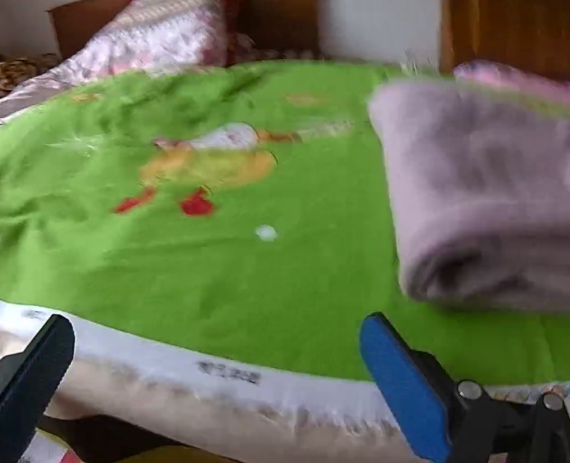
Query: How far off is the spot at (480, 148) from whoever took this picture in centimetres?
Result: 19.1 cm
Query: Would you say the spot at (281, 329) or the spot at (309, 407) is farther from the camera?
Result: The spot at (281, 329)
Query: Tell me the distance from the viewpoint to the spot at (93, 168). (in centimetres)
Result: 25.7 cm
Query: Measured from the camera, is the spot at (439, 187) farther than the spot at (451, 235)? Answer yes or no.
Result: Yes
Query: What's the depth of the spot at (42, 341) in this frame in centimetres?
Result: 7.8 cm
Query: Please compute the straight-line distance between the spot at (93, 168) and the spot at (439, 187). (in centimetres)
Result: 25.5 cm
Query: Between the spot at (309, 407) and the spot at (480, 148), what's the distance in centimetres?
Result: 17.8 cm
